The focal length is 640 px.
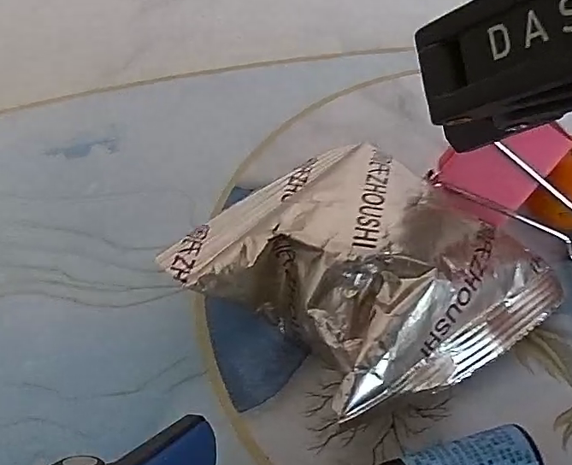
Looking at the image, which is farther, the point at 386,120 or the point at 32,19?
the point at 32,19

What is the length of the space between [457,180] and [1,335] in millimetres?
159

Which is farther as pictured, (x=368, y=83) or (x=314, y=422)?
(x=368, y=83)

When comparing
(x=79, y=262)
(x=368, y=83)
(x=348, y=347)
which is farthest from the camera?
(x=368, y=83)

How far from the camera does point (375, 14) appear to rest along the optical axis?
33.3 centimetres

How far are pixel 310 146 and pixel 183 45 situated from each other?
0.106m

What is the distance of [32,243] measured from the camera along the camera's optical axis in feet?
0.757

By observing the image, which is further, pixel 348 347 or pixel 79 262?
pixel 79 262

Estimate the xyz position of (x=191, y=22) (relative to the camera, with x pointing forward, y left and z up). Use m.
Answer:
(0.334, 0.055, 0.113)

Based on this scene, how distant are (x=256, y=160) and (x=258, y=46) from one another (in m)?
0.087

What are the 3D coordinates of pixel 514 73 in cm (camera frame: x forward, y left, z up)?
(10.0, -3.7, 2.7)

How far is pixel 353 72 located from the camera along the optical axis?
29.3cm

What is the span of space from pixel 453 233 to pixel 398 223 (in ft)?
0.053

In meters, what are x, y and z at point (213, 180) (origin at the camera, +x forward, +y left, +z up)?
(0.247, 0.029, 0.020)

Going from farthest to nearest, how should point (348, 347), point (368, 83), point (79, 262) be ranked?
point (368, 83) > point (79, 262) > point (348, 347)

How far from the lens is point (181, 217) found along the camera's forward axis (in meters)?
0.235

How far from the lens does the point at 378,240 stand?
16.3 cm

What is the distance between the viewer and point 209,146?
26.1 centimetres

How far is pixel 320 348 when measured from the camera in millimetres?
174

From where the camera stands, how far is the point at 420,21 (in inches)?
12.80

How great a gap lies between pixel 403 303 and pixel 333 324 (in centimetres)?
1.9

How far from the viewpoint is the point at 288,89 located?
28.6 centimetres
